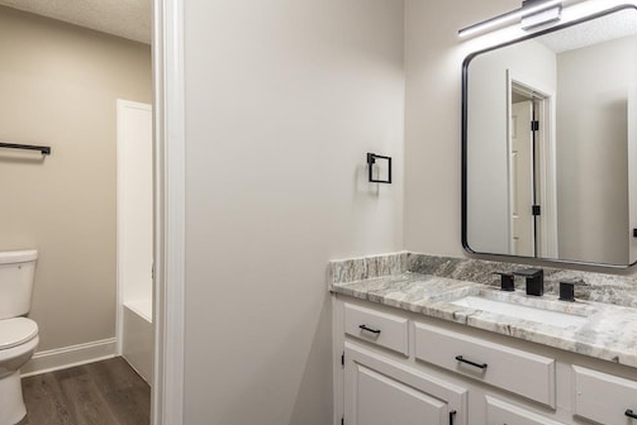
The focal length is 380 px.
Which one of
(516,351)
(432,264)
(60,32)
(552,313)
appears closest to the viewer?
(516,351)

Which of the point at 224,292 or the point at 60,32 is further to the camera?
the point at 60,32

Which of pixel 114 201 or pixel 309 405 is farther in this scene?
pixel 114 201

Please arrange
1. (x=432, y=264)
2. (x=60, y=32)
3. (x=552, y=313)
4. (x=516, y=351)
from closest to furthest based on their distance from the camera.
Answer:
1. (x=516, y=351)
2. (x=552, y=313)
3. (x=432, y=264)
4. (x=60, y=32)

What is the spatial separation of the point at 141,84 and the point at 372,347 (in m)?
2.55

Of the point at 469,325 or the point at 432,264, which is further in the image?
the point at 432,264

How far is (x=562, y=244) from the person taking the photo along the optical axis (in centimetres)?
160

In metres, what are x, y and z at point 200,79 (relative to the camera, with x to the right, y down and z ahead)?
(-0.40, -0.44, 1.28)

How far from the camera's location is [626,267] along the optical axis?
1445mm

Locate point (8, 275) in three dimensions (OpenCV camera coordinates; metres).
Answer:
(-1.86, 0.38, 2.15)

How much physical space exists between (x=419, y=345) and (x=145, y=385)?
184 cm

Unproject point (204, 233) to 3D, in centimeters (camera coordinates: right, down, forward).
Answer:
(-39, 7, 127)

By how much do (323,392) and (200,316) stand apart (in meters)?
0.71

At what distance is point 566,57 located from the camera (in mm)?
1599

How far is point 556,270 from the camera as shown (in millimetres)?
1608

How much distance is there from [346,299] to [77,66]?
242cm

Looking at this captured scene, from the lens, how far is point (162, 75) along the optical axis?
3.92 ft

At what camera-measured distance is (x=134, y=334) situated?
98.3 inches

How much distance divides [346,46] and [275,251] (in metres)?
0.99

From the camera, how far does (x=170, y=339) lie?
118 centimetres

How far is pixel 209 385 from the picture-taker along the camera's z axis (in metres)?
1.28

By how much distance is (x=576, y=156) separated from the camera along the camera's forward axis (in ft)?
5.20

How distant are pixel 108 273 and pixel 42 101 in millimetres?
1236
